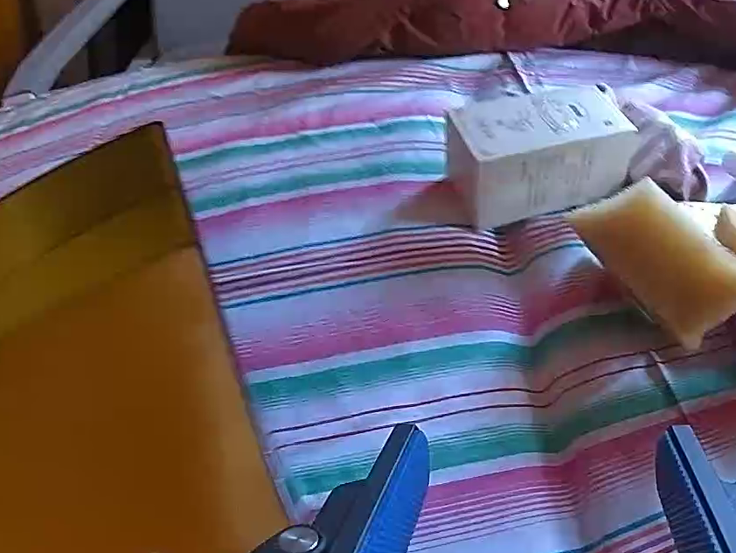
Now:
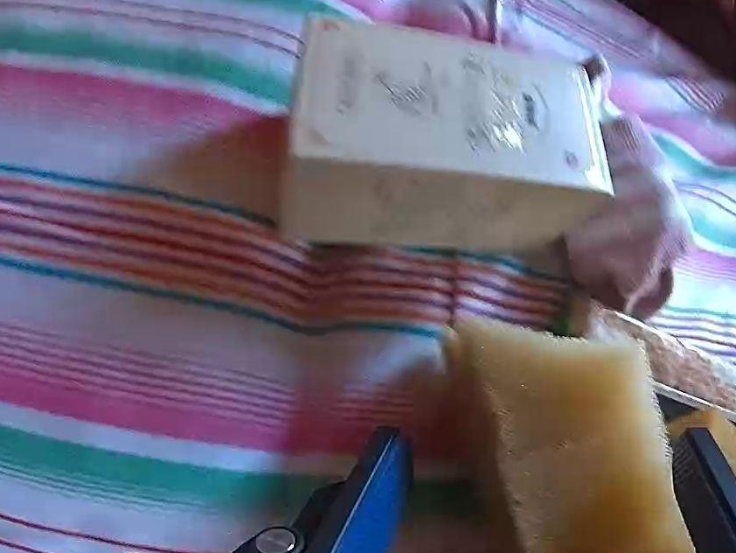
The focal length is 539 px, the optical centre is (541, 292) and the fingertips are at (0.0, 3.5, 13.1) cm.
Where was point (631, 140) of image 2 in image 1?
[640, 111]
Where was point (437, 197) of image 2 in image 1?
[555, 167]
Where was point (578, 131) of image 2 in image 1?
[605, 111]
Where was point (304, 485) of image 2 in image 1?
[542, 340]
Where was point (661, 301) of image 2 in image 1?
[704, 189]
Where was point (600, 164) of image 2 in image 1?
[626, 122]
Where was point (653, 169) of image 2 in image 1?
[658, 120]
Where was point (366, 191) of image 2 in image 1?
[519, 173]
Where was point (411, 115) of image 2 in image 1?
[521, 131]
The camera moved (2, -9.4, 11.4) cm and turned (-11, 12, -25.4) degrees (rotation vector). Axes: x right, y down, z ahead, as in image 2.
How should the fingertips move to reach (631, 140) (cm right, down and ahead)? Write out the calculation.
Same point in image 1: (640, 111)
Lens distortion: small
Corrected for the turn = (640, 111) rotated by (11, -12, 25.4) degrees = (627, 38)
Shift in y = 38 − 140 = -102 px
Pixels from centre = 38 − 292 = -254 px
Depth = (focal length × move down − pixels from centre × move ahead) / shift = (539 × (-9.4) − (-254) × 11.4) / (-102) = (-5066.6 − (-2895.6)) / (-102) = -2171 / (-102) = 21.3 cm
Right of the camera ≈ 3.7 cm
Down from the camera ≈ -6.2 cm
From the fingertips = (right, down, depth) − fingertips = (3.7, -6.2, 21.3) − (0.0, 3.5, 13.1) = (3.7, -9.7, 8.2) cm
Would the fingertips close on that exact spot? no
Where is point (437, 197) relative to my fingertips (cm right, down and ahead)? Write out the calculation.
Same point in image 1: (555, 167)
Lens distortion: small
Corrected for the turn = (555, 167) rotated by (11, -12, 25.4) degrees = (522, 48)
Shift in y = 48 − 197 = -149 px
Pixels from centre = 48 − 292 = -244 px
Depth = (focal length × move down − pixels from centre × move ahead) / shift = (539 × (-9.4) − (-244) × 11.4) / (-149) = (-5066.6 − (-2781.6)) / (-149) = -2285 / (-149) = 15.3 cm
Right of the camera = (x − centre x) × depth / focal length = (437 − 541) × 15.3 / 539 = -3.0 cm
Down from the camera = (y − centre y) × depth / focal length = (197 − 292) × 15.3 / 539 = -2.7 cm
From the fingertips = (right, down, depth) − fingertips = (-3.0, -2.7, 15.3) − (0.0, 3.5, 13.1) = (-3.0, -6.2, 2.2) cm
Would the fingertips close on that exact spot? no
